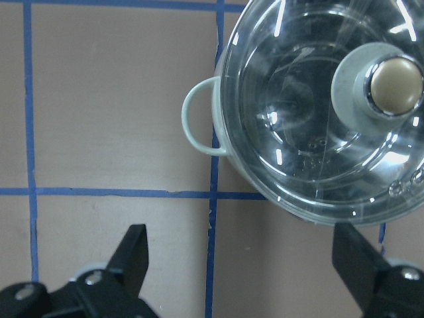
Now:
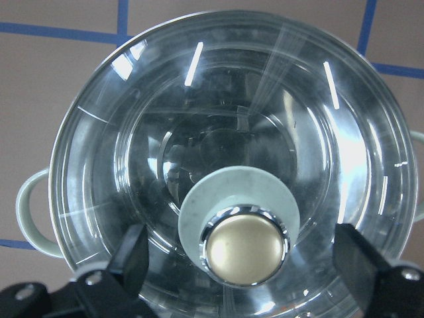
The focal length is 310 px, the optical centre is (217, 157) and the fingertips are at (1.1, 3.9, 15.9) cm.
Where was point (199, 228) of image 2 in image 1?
[349, 89]
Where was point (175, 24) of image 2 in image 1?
out of view
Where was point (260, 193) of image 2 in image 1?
[389, 49]
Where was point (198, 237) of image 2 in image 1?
[351, 94]
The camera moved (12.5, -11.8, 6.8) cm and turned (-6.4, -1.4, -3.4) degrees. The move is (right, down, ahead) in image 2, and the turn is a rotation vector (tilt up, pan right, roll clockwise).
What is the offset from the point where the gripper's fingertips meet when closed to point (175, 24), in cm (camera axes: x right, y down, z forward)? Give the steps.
Match in image 1: out of view, so can't triangulate
Depth by eye ~ 18.6 cm
Right of the camera = (x - centre x) * depth / focal length = (175 - 217) * 18.6 / 310 = -2.5 cm
Down from the camera = (y - centre y) * depth / focal length = (24 - 157) * 18.6 / 310 = -8.0 cm
Offset = (right, down, depth) - fingertips = (-2.5, -8.0, 18.6) - (1.1, 3.9, 15.9) = (-3.6, -11.9, 2.7) cm
Would closing now pinch that exact spot? no
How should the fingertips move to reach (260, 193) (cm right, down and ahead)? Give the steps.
Match in image 1: (389, 49)
Lens distortion: small
Corrected for the turn = (389, 49) rotated by (6.4, 1.4, 3.4) degrees = (415, 18)
Parallax in y = 18 - 193 = -175 px
Pixels from centre = 18 - 157 = -139 px
Depth = (focal length * move down - pixels from centre * move ahead) / parallax = (310 * (-11.8) - (-139) * 6.8) / (-175) = (-3658 - (-945.2)) / (-175) = -2712.8 / (-175) = 15.5 cm
Right of the camera = (x - centre x) * depth / focal length = (260 - 217) * 15.5 / 310 = 2.1 cm
Down from the camera = (y - centre y) * depth / focal length = (193 - 157) * 15.5 / 310 = 1.8 cm
Offset = (right, down, depth) - fingertips = (2.1, 1.8, 15.5) - (1.1, 3.9, 15.9) = (1.0, -2.1, -0.4) cm
Would closing now pinch that exact spot? no
